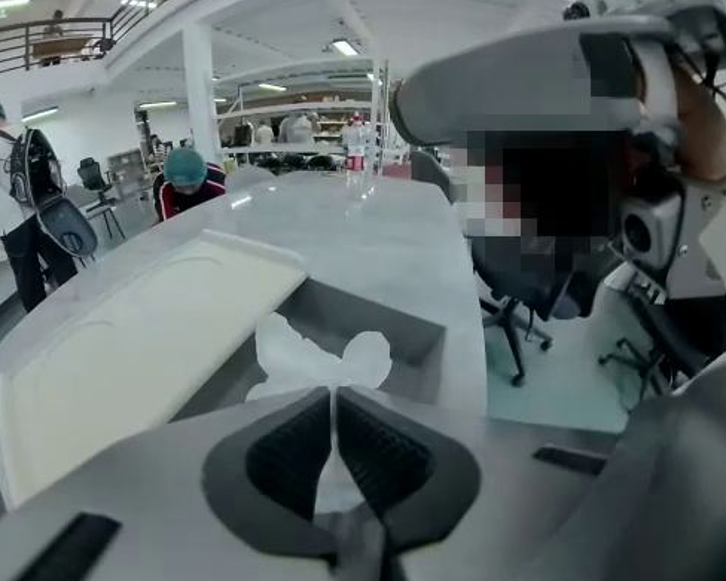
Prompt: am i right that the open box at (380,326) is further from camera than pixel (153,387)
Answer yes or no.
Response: yes

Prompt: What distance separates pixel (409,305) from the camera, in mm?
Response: 269 mm

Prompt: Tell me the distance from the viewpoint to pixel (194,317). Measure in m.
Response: 0.130 m

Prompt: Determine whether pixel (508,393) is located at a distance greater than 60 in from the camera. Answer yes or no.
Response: no

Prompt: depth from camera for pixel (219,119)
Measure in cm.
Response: 193.8 cm

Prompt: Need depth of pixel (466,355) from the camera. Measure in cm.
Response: 21.6 cm

